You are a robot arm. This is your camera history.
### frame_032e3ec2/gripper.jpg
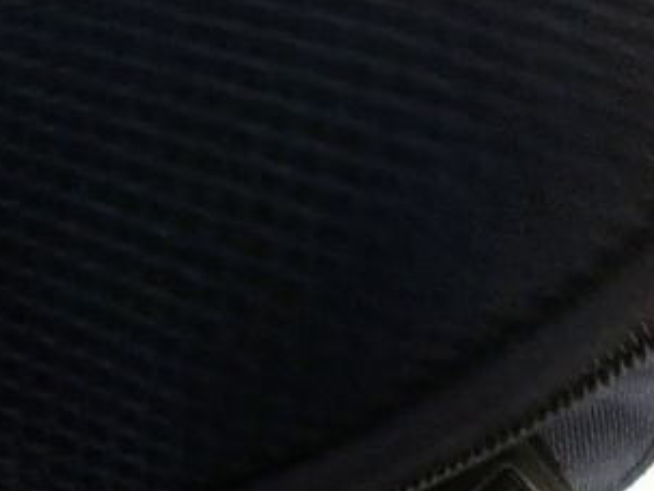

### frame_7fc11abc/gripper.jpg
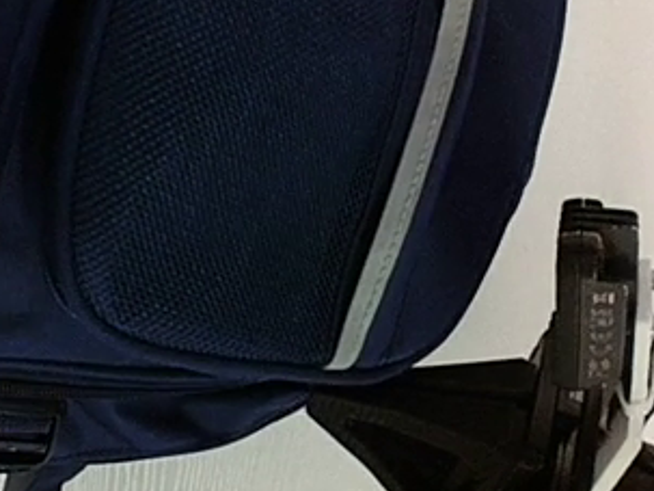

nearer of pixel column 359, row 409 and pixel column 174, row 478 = Pixel column 359, row 409.
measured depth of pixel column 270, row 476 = 38.1 cm.
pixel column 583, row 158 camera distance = 52.7 cm.
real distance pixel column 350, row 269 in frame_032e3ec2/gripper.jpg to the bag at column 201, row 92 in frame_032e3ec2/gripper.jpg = 2.4 cm.
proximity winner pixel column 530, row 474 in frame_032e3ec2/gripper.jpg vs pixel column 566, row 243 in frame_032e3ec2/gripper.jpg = Pixel column 566, row 243 in frame_032e3ec2/gripper.jpg.
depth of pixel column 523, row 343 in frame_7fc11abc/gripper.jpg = 50.4 cm.
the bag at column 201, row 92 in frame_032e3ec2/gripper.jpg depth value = 7.3 cm.
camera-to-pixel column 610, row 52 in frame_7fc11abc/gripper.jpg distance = 54.0 cm.
